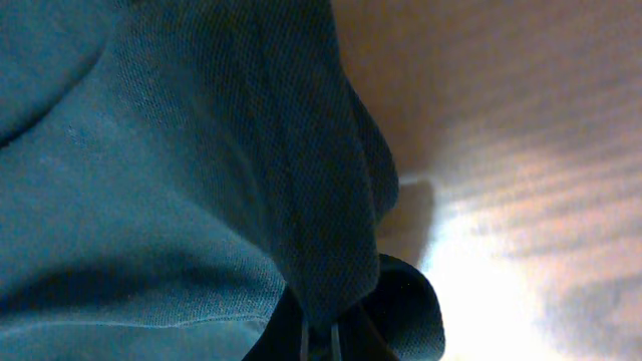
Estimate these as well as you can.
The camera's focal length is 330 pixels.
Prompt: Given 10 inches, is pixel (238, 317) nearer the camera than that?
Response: Yep

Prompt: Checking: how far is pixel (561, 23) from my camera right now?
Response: It's roughly 3.3 inches from the lens.

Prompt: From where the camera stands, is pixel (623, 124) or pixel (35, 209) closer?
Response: It's pixel (623, 124).

